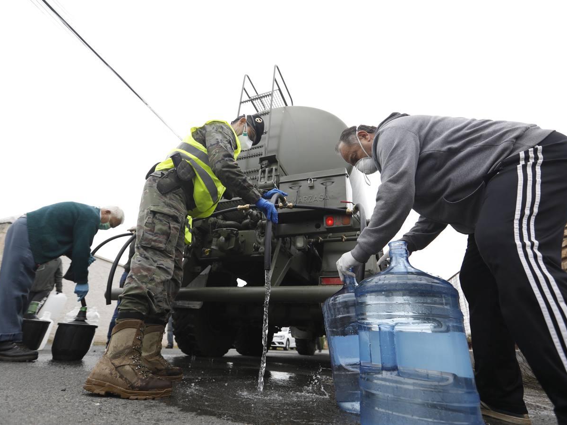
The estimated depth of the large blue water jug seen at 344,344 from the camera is 1.4 m.
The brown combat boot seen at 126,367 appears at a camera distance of 1.3 m.
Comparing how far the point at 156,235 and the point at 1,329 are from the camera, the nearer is the point at 156,235.
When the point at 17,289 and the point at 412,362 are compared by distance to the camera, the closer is the point at 412,362.
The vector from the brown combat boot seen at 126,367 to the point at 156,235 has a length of 0.5 m.
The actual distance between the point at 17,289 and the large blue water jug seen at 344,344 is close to 1.8 m.
